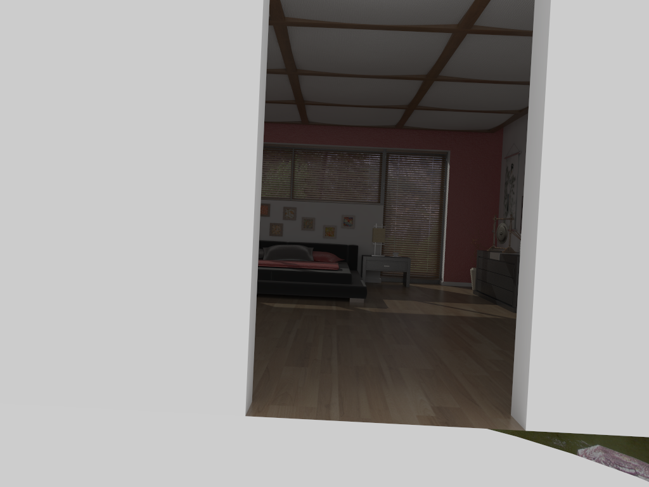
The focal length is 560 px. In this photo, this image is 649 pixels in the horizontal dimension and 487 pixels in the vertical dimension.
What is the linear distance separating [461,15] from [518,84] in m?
1.97

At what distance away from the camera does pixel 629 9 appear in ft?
7.68

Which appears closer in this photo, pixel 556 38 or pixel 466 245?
pixel 556 38

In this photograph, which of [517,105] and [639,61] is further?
[517,105]

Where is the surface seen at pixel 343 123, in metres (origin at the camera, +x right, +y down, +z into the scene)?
(0.28, -1.74, 8.15)

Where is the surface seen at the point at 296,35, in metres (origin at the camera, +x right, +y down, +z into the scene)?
(-0.23, -1.70, 4.58)

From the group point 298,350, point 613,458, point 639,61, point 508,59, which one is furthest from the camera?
point 613,458

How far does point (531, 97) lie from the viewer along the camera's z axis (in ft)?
8.28

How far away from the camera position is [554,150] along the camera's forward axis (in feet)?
7.75

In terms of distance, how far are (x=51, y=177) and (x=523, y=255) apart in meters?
2.09

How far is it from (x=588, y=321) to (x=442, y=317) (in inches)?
123

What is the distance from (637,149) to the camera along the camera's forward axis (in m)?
2.36

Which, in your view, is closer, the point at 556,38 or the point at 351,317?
the point at 556,38

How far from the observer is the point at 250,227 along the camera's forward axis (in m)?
2.39

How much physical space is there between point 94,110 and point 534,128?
190 cm

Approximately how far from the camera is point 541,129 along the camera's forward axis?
7.81 feet

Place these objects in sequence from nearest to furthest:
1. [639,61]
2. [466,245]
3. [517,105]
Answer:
[639,61], [517,105], [466,245]

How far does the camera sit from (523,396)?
2.44m

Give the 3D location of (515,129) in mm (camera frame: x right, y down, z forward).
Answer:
(2756, -1650, 8106)

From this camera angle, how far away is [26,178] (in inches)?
94.5

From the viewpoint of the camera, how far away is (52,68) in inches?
93.8

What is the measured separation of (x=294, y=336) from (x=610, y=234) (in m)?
2.44

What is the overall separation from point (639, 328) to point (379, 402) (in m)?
1.18
